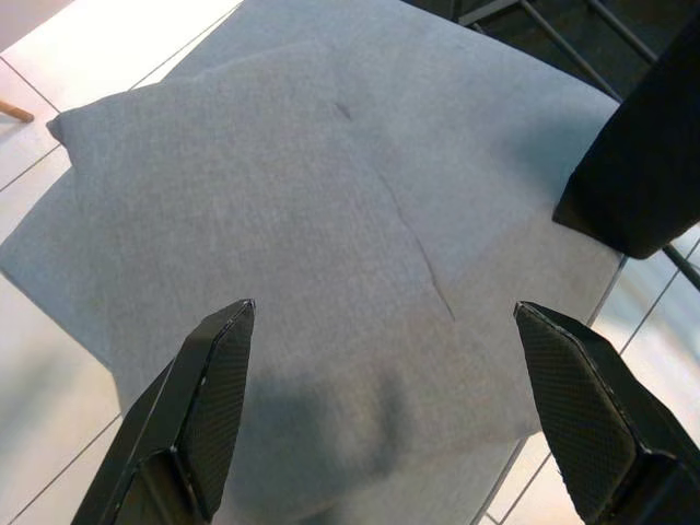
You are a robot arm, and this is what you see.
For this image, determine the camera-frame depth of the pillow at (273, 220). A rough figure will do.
Approx. 33 cm.
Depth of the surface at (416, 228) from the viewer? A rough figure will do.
Approx. 36 cm.
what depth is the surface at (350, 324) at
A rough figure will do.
Approx. 31 cm.
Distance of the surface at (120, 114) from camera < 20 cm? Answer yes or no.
No.
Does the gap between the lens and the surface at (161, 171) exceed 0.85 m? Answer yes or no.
No.
